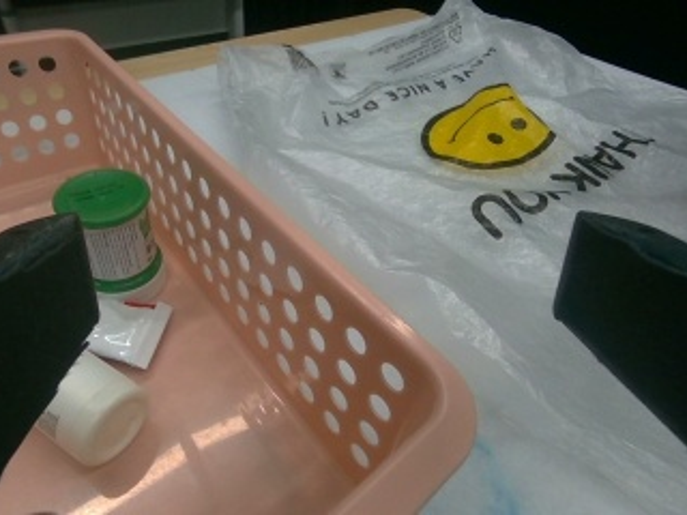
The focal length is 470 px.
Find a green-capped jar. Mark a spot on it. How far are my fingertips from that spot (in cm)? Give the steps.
Where the fingertips would meet: pixel (323, 237), depth ≈ 10.8 cm
Green-capped jar: pixel (104, 194), depth ≈ 20.0 cm
Ahead = object depth − fingertip depth = 20.0 − 10.8 = 9.2 cm
Right of the fingertips ≈ -9.0 cm
Down from the fingertips ≈ -2.3 cm
Distance = √(ahead² + right² + down²) = √(9.2² + (-9.0)² + (-2.3)²) = 13.1 cm
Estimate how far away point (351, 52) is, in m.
0.458
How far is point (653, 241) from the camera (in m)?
0.069
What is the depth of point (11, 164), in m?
0.273
